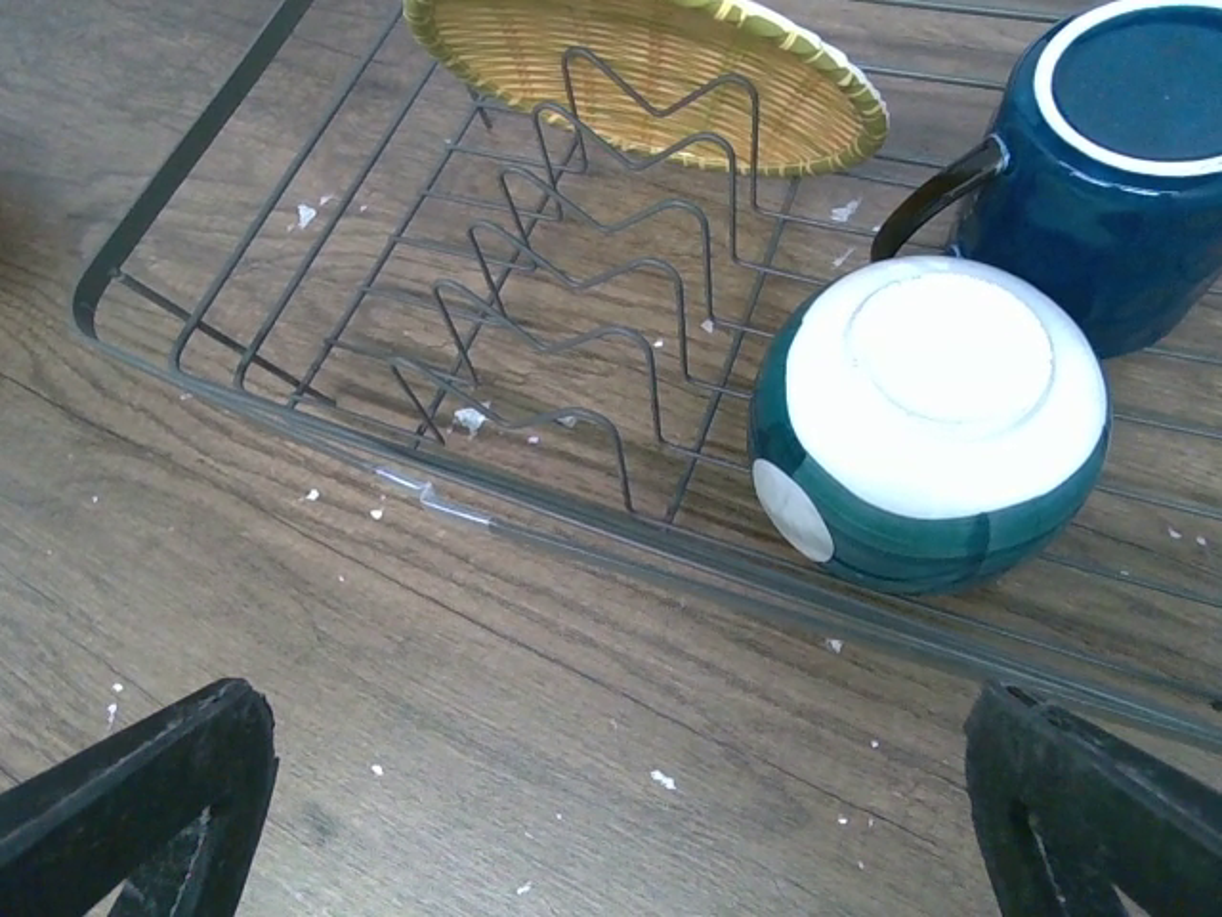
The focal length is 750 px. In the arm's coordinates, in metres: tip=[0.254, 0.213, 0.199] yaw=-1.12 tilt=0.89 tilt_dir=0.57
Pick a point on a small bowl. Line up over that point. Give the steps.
Small bowl: at (930, 421)
Where the gripper would land: (698, 780)
Offset right in the image ≈ 0.074 m
Offset up in the image ≈ 0.090 m
Image right, in the arm's axes = (cos(yaw), sin(yaw)) = (cos(-1.12), sin(-1.12)) = (0.436, -0.900)
Image up, in the arm's axes = (-sin(yaw), cos(yaw)) = (0.900, 0.436)
Move = offset right · image right + offset up · image up = 0.074 · (0.436, -0.900) + 0.090 · (0.900, 0.436) = (0.113, -0.027) m
Target = tip + move = (0.254, 0.213) + (0.113, -0.027) = (0.367, 0.186) m
Length of the move = √(0.113² + (-0.027)²) = 0.116 m
Already lined up (within 0.02 m)? 0.116 ≥ 0.02, so no
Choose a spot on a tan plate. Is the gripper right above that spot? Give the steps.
Tan plate: at (503, 46)
Where the gripper would land: (698, 780)
Offset right in the image ≈ -0.057 m
Offset up in the image ≈ 0.260 m
Image right, in the arm's axes = (cos(yaw), sin(yaw)) = (cos(-1.12), sin(-1.12)) = (0.436, -0.900)
Image up, in the arm's axes = (-sin(yaw), cos(yaw)) = (0.900, 0.436)
Move = offset right · image right + offset up · image up = -0.057 · (0.436, -0.900) + 0.260 · (0.900, 0.436) = (0.209, 0.165) m
Target = tip + move = (0.254, 0.213) + (0.209, 0.165) = (0.463, 0.378) m
Length of the move = √(0.209² + 0.165²) = 0.266 m
Lined up (within 0.02 m)? 0.266 ≥ 0.02, so no
